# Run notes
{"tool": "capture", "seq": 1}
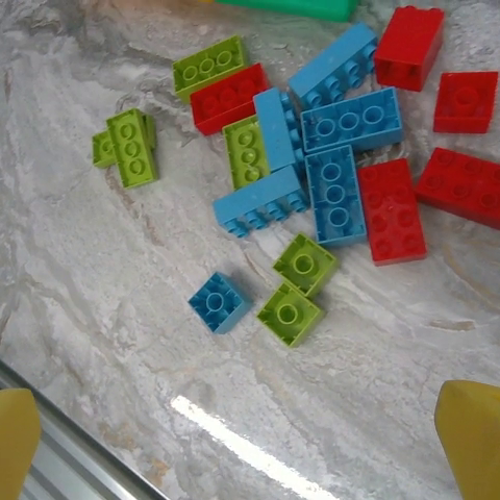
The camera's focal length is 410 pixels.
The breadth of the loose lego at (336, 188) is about 3.2 cm.
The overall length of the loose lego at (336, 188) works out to 6.7 cm.
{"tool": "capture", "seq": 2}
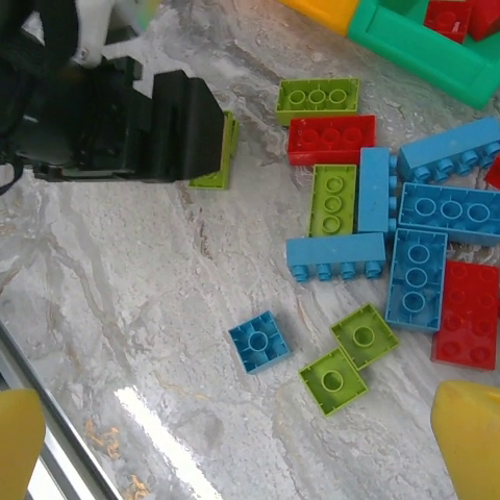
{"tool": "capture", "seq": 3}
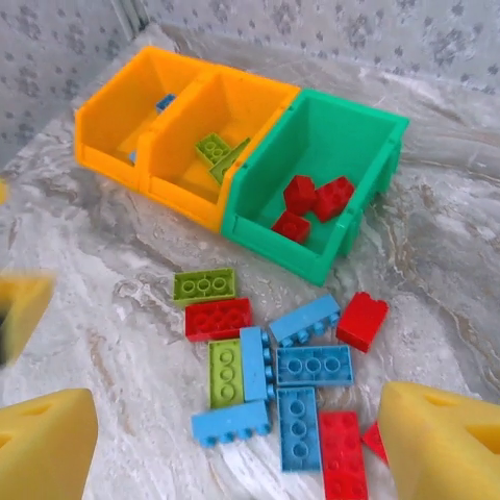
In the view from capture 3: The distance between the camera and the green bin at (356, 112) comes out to 41.5 cm.
